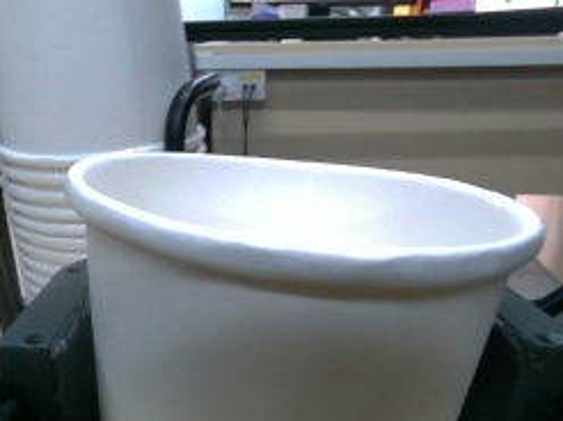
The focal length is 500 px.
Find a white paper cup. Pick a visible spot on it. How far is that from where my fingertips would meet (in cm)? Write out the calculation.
Where the fingertips would meet: at (264, 300), depth: about 11.2 cm
White paper cup: at (298, 280), depth: about 5.1 cm
Ahead = object depth - fingertip depth = 5.1 - 11.2 = -6.1 cm
Right of the fingertips: about -0.1 cm
Down from the fingertips: about -0.7 cm
Distance = sqrt(ahead^2 + right^2 + down^2) = sqrt((-6.1)^2 + (-0.1)^2 + (-0.7)^2) = 6.1 cm
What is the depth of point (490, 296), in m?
0.060
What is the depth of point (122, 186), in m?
0.092
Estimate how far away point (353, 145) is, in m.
1.435
